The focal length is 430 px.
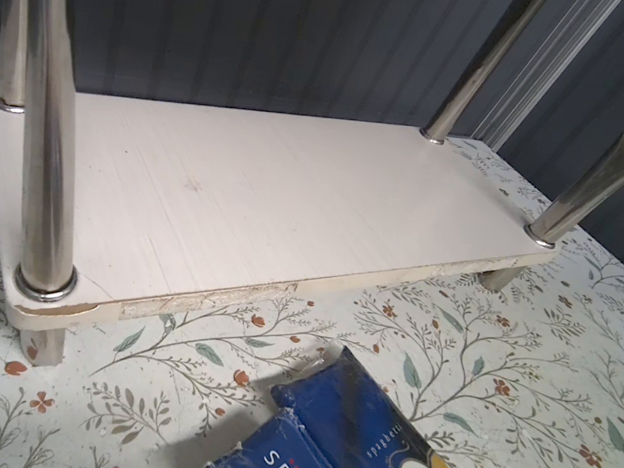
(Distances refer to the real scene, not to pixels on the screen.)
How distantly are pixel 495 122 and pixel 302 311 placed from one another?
0.684m

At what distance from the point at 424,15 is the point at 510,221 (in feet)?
1.082

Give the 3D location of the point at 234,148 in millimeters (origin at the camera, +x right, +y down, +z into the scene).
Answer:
(-66, -65, 360)

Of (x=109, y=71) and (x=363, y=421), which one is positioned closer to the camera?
(x=363, y=421)

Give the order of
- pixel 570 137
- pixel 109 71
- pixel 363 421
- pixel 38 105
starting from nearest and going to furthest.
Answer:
pixel 38 105
pixel 363 421
pixel 109 71
pixel 570 137

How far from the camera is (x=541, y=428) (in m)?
0.397

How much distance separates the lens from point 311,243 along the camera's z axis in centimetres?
31.6

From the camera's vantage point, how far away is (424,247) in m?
0.381

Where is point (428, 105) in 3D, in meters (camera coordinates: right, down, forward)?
(0.176, -0.194, 0.815)

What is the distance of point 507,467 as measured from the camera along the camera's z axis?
348 mm

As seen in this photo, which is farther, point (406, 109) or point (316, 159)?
point (406, 109)

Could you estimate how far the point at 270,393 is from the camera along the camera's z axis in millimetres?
289

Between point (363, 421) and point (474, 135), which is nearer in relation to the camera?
point (363, 421)

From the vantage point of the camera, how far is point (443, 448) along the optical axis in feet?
1.086

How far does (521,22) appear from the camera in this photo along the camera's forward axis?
503 mm

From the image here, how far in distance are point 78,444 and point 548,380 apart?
41.1cm

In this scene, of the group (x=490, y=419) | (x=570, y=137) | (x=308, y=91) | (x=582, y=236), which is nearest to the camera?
(x=490, y=419)

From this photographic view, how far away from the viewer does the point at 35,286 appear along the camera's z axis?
0.179m

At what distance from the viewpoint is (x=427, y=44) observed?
72.0cm

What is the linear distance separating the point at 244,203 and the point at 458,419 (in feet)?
0.736

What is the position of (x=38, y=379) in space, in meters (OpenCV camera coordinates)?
(-0.156, 0.078, 0.212)

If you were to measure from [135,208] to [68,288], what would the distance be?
78mm

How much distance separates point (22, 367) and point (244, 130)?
260mm
